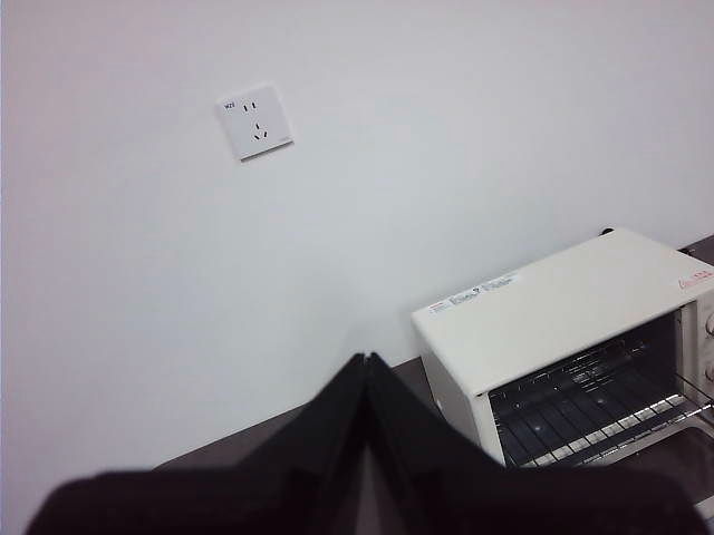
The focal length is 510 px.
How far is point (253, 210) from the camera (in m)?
0.81
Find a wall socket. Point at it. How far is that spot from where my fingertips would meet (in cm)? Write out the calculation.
Where the fingertips would meet: pixel (369, 389), depth ≈ 12.3 cm
Wall socket: pixel (253, 119), depth ≈ 75.6 cm
Ahead = object depth - fingertip depth = 75.6 - 12.3 = 63.3 cm
Right of the fingertips ≈ -16.8 cm
Down from the fingertips ≈ -25.1 cm
Distance = √(ahead² + right² + down²) = √(63.3² + (-16.8)² + (-25.1)²) = 70.1 cm
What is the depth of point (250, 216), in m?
0.81
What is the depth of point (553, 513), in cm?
5.1
